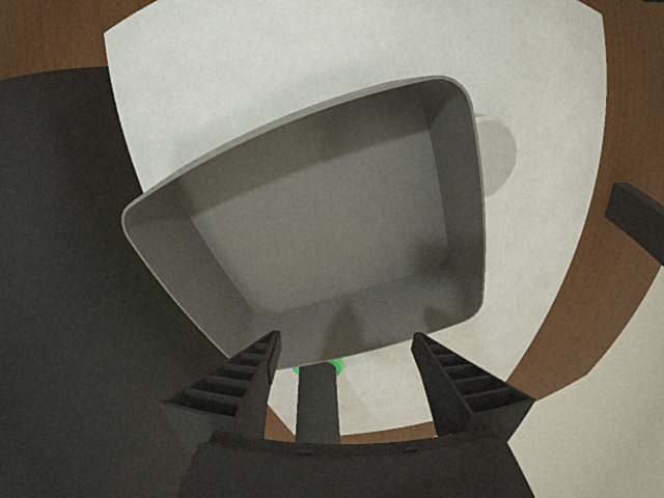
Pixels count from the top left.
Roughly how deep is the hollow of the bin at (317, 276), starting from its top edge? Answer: About 0.10 meters
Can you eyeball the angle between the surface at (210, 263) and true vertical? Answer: About 0 degrees
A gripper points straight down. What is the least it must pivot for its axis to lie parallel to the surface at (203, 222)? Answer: About 90 degrees
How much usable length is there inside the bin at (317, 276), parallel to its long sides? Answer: About 0.29 meters
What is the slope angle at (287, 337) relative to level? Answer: About 90 degrees
